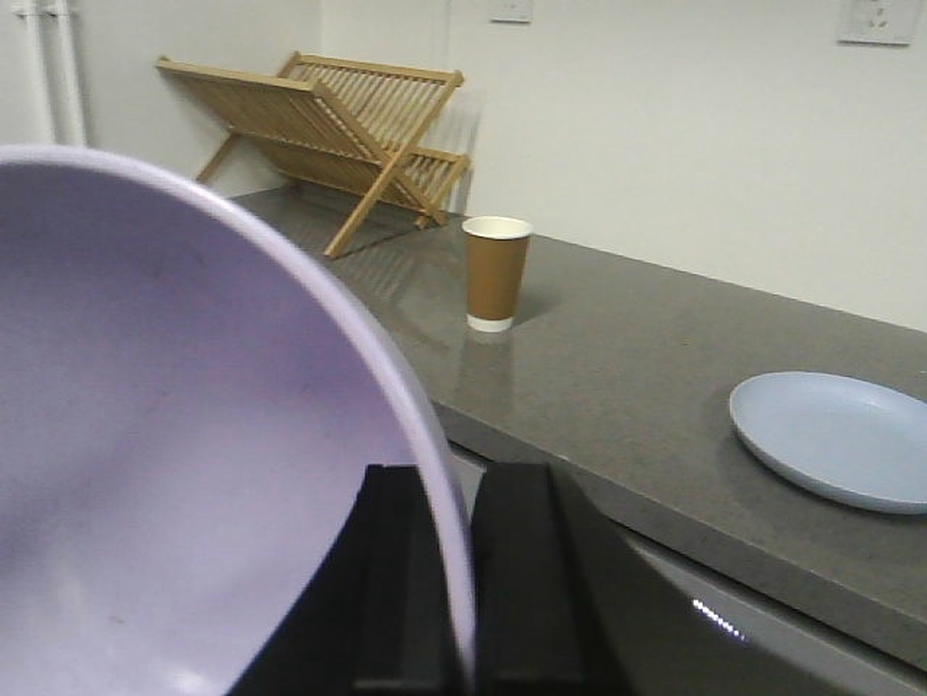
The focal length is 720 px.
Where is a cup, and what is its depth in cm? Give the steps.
Position in the image: (497, 239)
Edge pixels: (497, 216), (497, 331)
Span in pixels = 331 − 216 = 115 px
Physical span ≈ 15.2 cm
Depth = focal length × physical span / span in pixels = 720 × 15.2 / 115 = 95.2 cm
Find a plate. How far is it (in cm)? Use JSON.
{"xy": [845, 438], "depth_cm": 71.2}
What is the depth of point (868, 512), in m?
0.62
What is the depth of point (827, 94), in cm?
98.9
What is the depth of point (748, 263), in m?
1.12
